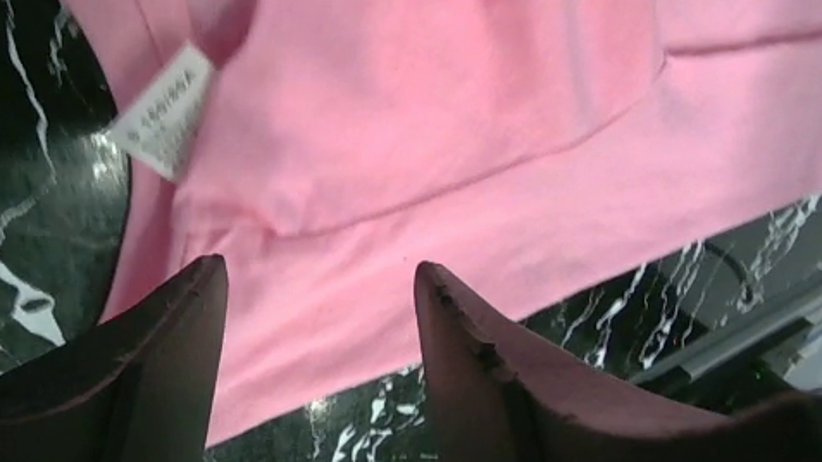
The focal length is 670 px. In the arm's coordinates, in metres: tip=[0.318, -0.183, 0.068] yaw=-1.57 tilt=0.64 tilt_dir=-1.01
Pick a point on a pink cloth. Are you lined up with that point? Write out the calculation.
Pink cloth: pixel (538, 21)
Going straight down, the gripper lands at: (231, 183)
Error right in the image ≈ 0.111 m
Error up in the image ≈ 0.028 m
Image right, in the arm's axes = (cos(yaw), sin(yaw)) = (cos(-1.57), sin(-1.57)) = (0.001, -1.000)
Image up, in the arm's axes = (-sin(yaw), cos(yaw)) = (1.000, 0.001)
Move = error right × image right + error up × image up = 0.111 × (0.001, -1.000) + 0.028 × (1.000, 0.001) = (0.028, -0.111) m
New position = tip + move = (0.318, -0.183) + (0.028, -0.111) = (0.346, -0.294) m
Length of the move = √(0.028² + (-0.111)²) = 0.114 m
Lined up (within 0.02 m)? 0.114 ≥ 0.02, so no
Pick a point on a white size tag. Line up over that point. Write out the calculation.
White size tag: pixel (155, 130)
Going straight down, the gripper lands at: (231, 183)
Error right in the image ≈ -0.018 m
Error up in the image ≈ 0.020 m
Image right, in the arm's axes = (cos(yaw), sin(yaw)) = (cos(-1.57), sin(-1.57)) = (0.001, -1.000)
Image up, in the arm's axes = (-sin(yaw), cos(yaw)) = (1.000, 0.001)
Move = error right × image right + error up × image up = -0.018 × (0.001, -1.000) + 0.020 × (1.000, 0.001) = (0.020, 0.018) m
New position = tip + move = (0.318, -0.183) + (0.020, 0.018) = (0.338, -0.165) m
Length of the move = √(0.020² + 0.018²) = 0.027 m
Lined up to begin with (within 0.02 m)? 0.027 ≥ 0.02, so no
